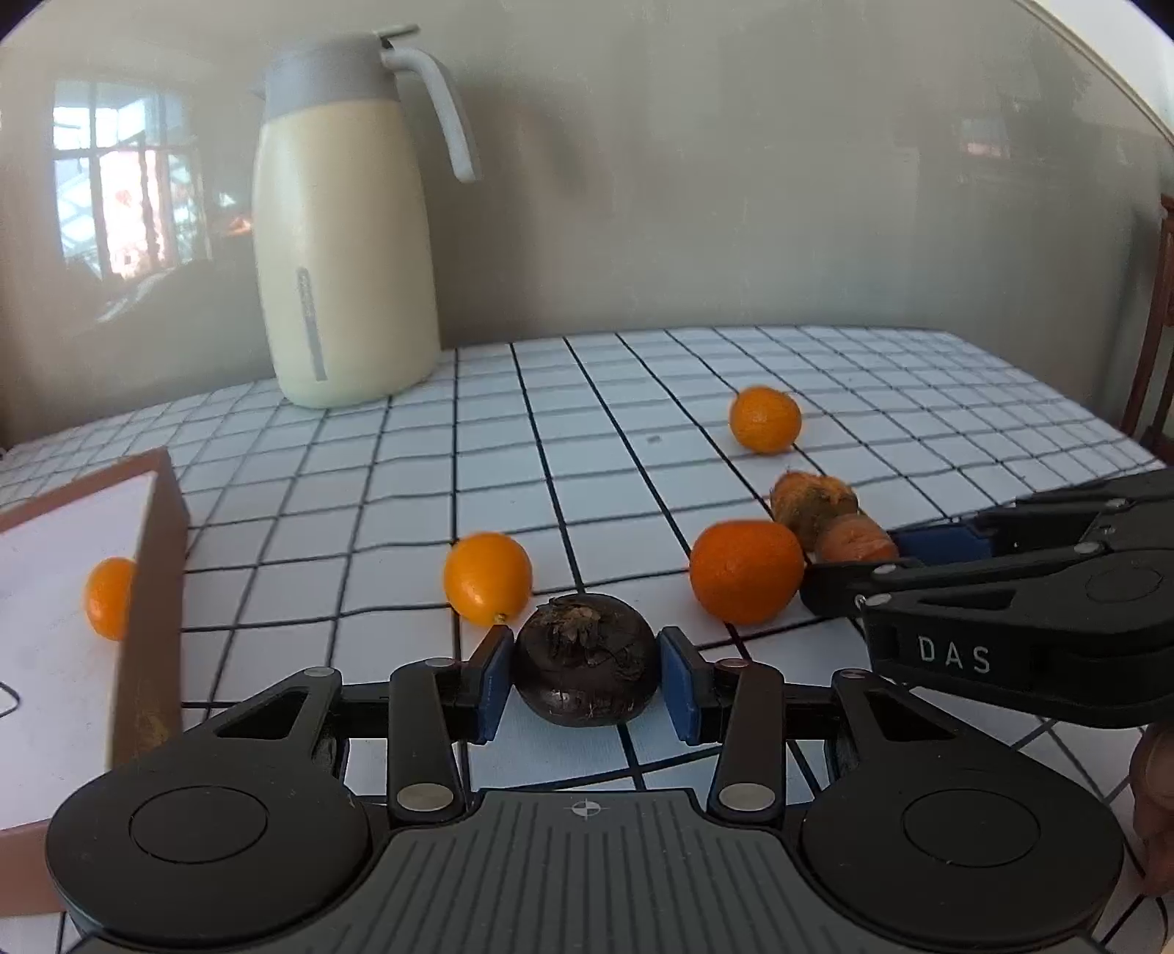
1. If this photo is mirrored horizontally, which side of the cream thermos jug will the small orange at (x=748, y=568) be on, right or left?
left
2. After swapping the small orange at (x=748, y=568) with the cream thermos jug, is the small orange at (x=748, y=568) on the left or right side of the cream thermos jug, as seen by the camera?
left
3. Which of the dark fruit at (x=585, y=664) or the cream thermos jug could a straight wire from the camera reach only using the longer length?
the cream thermos jug
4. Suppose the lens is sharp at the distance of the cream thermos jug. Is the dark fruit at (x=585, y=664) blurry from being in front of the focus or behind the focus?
in front of the focus
